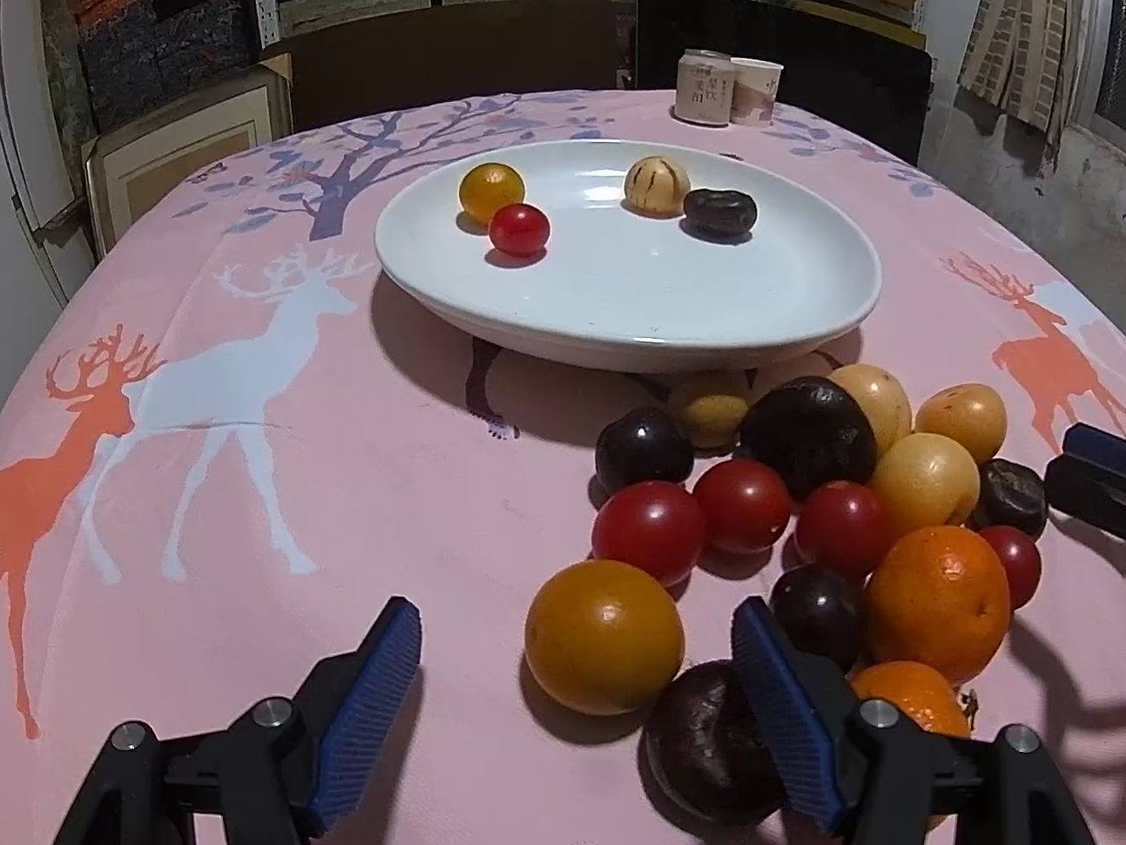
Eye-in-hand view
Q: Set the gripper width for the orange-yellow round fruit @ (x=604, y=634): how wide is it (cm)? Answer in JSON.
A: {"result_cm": 3.7}
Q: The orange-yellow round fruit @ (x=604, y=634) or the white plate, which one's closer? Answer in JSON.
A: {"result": "orange-yellow round fruit"}
